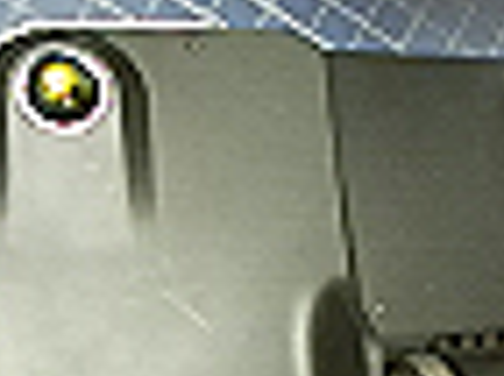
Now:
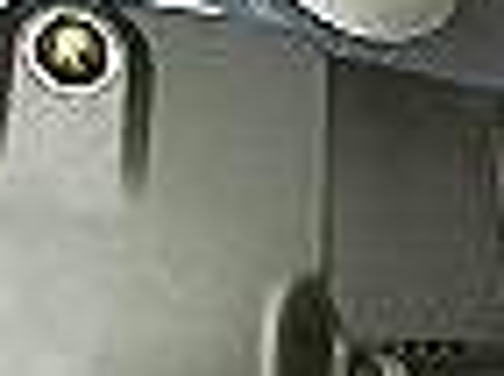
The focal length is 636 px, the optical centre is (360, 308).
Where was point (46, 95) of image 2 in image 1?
[42, 137]
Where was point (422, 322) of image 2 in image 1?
[459, 314]
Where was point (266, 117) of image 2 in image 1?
[268, 124]
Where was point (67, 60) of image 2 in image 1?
[60, 98]
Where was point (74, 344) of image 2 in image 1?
out of view
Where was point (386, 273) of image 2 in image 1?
[417, 268]
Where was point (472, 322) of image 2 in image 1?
out of view
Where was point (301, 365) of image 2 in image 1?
out of view
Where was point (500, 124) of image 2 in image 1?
out of view
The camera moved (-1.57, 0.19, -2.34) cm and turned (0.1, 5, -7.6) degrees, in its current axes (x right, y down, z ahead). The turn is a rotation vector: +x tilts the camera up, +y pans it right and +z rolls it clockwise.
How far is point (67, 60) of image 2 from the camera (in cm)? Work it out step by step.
Same point in image 1: (60, 98)
Lens distortion: small
Without the rotation = (60, 98) rotated by (-0.1, -5, 7.6) degrees = (22, 47)
Disparity in x = 22 - 67 = -45 px
Pixels from centre = 22 - 360 = -338 px
Depth = (focal length × move right - pixels from centre × move ahead) / disparity = (636 × (-1.57) - (-338) × (-2.34)) / (-45) = (-998.52 - 790.92) / (-45) = -1789.44 / (-45) = 39.8 cm
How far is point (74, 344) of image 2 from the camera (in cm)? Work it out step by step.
Same point in image 1: out of view, so can't triangulate
Estimated depth ≈ 38.5 cm
